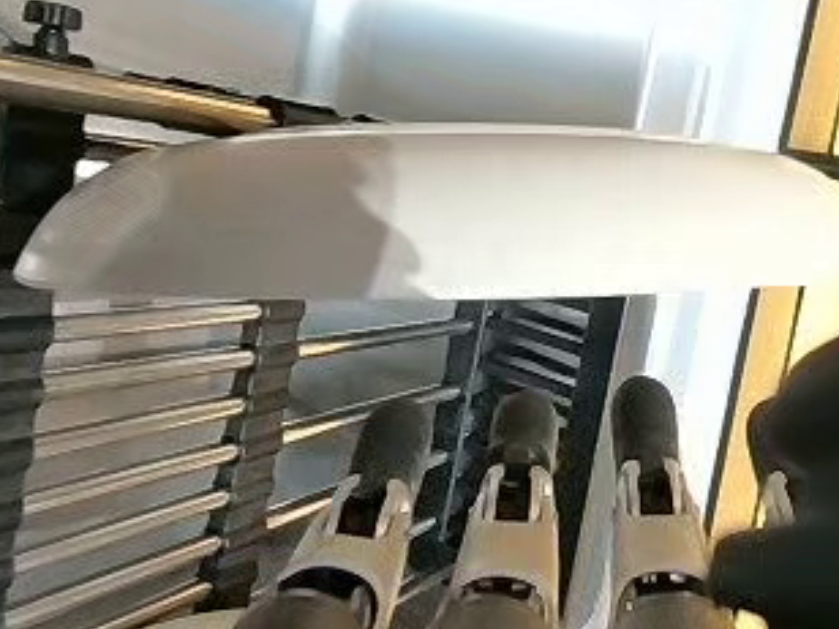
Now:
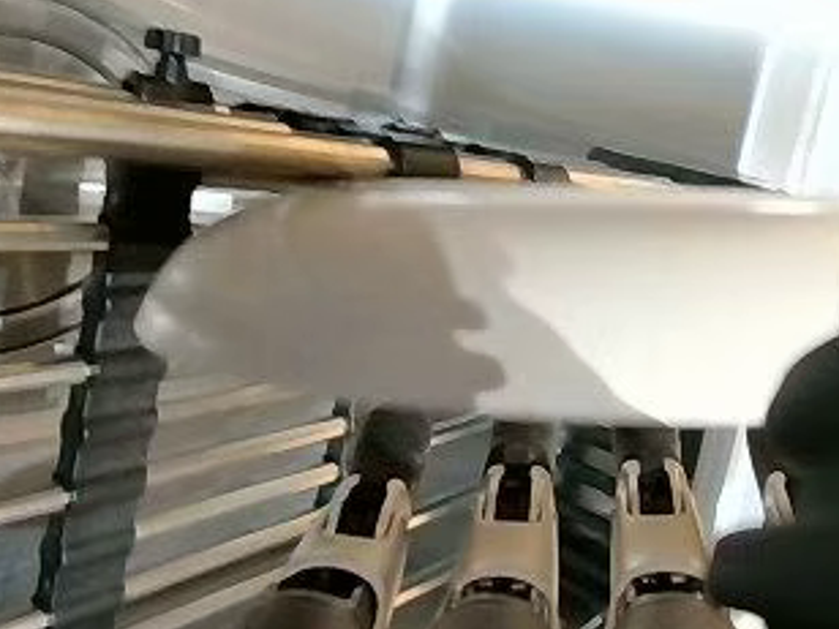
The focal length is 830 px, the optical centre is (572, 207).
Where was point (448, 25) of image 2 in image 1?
[347, 36]
